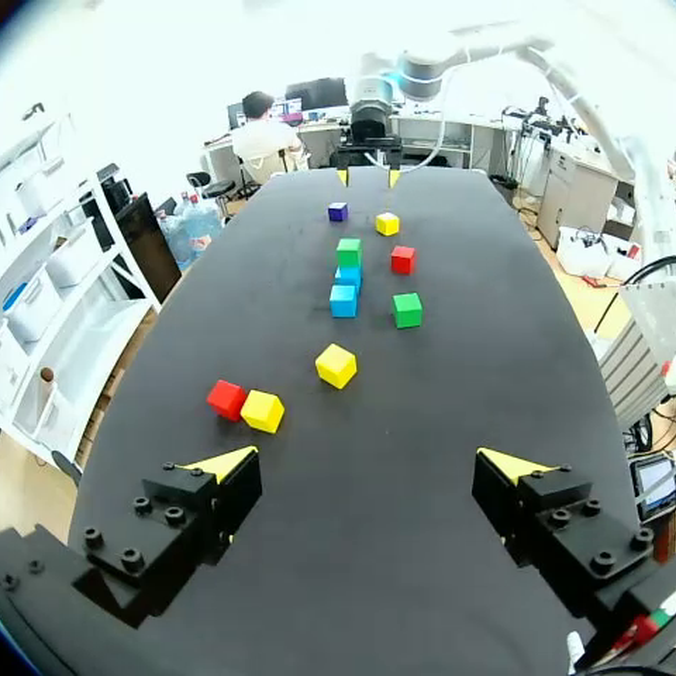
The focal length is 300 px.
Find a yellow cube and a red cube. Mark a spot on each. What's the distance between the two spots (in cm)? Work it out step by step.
Yellow cube: pixel (334, 365), depth ≈ 30.5 cm
Red cube: pixel (226, 397), depth ≈ 28.4 cm
Difference in the image plane ≈ 11.9 cm
Depth difference = 30.5 - 28.4 = 2.1 cm
Distance = √(difference in the image plane² + depth difference²) = √(11.9² + 2.1²) = 12.1 cm
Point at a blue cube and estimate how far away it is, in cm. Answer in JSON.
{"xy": [344, 299], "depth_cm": 37.0}
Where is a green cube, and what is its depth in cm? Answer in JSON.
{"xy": [406, 303], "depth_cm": 35.9}
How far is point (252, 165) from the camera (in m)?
1.81
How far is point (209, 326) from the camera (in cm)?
39.4
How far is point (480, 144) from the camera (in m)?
2.33
